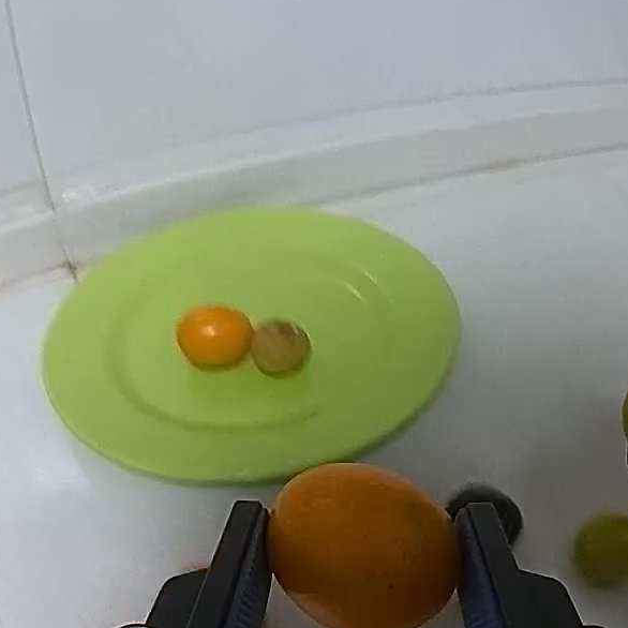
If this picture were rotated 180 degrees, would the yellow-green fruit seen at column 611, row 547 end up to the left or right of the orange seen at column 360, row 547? left
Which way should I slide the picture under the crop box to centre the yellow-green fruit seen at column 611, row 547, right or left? left
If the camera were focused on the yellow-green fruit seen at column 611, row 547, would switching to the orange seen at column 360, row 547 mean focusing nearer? yes
